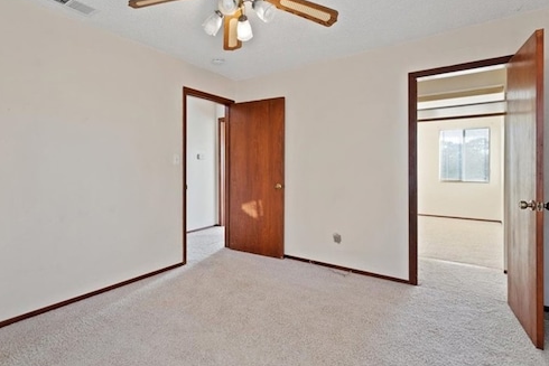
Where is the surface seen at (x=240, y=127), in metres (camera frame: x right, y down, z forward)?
(-0.48, -0.77, 4.19)

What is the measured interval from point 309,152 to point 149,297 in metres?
2.30

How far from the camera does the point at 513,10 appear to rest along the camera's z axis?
2.57 meters

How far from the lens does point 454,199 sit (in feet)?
23.7

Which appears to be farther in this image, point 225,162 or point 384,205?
point 225,162

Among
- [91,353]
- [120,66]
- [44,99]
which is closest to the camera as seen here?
[91,353]

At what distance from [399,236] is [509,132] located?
4.13ft

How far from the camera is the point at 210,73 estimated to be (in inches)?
149

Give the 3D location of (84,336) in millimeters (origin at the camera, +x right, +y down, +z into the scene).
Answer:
(-1273, 1024, 1974)

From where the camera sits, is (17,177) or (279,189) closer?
(17,177)

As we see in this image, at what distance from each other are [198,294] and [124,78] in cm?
212

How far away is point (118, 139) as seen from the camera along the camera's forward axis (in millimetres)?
2770

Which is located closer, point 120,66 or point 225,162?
point 120,66

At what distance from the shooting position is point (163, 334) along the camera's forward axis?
204 centimetres

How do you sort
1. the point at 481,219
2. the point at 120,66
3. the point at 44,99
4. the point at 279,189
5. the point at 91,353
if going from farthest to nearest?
the point at 481,219 → the point at 279,189 → the point at 120,66 → the point at 44,99 → the point at 91,353

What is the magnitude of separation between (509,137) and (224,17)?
8.01 ft

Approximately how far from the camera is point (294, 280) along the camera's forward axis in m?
3.15

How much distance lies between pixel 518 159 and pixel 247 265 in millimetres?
2638

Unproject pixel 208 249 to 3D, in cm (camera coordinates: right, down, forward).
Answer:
(-93, 92, 427)

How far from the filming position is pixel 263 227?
405 cm

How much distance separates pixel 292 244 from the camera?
3.89 metres

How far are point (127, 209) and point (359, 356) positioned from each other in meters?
2.29

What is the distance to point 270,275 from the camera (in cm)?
326
